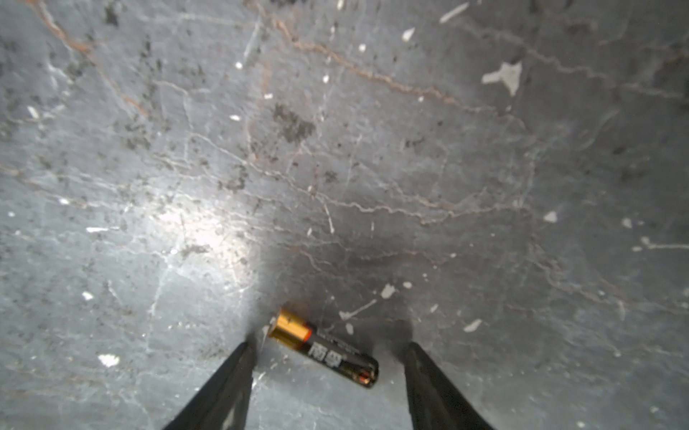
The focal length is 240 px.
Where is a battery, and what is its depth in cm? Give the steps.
Pixel: (293, 330)
Edge pixels: (272, 321), (378, 376)
Size in the image = sqrt((378 - 272)^2 + (376 - 321)^2) = 119 px
Actual size ≈ 4.5 cm
Depth = focal length * actual size / size in the image = 240 * 4.5 / 119 = 9.1 cm
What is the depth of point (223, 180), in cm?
7.8
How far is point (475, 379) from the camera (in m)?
0.100
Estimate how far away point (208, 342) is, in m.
0.095
